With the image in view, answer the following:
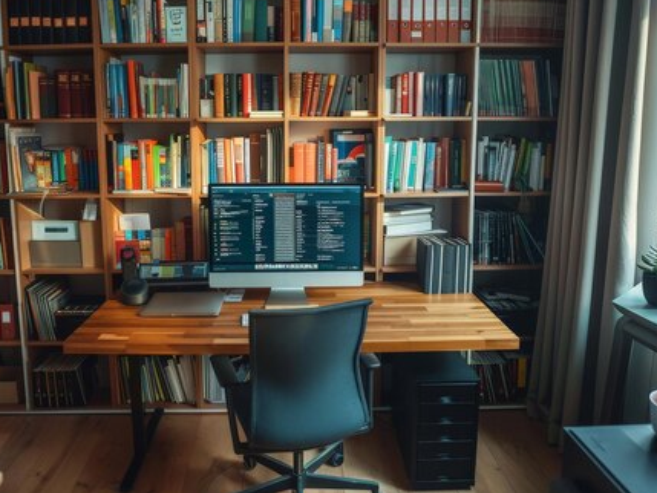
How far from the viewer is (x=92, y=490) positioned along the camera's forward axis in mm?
2540

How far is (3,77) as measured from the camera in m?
2.88

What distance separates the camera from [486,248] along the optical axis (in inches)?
125

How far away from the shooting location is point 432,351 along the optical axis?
2.49m

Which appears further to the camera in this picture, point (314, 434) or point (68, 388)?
point (68, 388)

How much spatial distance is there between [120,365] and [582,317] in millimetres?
2165

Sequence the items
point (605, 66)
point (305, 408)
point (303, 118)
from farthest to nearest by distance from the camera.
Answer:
point (303, 118), point (605, 66), point (305, 408)

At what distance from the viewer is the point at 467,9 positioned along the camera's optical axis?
116 inches

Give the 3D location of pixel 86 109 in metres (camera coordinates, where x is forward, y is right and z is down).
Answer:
(2.99, -1.15, -0.65)

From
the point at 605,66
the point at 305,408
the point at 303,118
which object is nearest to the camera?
the point at 305,408

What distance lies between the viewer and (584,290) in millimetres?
2650

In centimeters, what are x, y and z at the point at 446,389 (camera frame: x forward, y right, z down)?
(247, 45, 55)

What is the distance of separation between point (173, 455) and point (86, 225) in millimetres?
1161

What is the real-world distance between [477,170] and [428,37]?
67cm

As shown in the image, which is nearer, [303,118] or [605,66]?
[605,66]

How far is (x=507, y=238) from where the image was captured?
318 cm

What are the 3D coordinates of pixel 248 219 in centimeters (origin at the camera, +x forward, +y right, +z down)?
(272, -34, -11)

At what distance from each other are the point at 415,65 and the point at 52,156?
185cm

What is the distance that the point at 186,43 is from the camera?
2879 mm

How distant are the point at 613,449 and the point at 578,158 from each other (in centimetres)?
157

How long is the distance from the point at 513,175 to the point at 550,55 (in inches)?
24.5

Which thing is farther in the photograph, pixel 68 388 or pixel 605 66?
pixel 68 388

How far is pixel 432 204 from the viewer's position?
3.38m
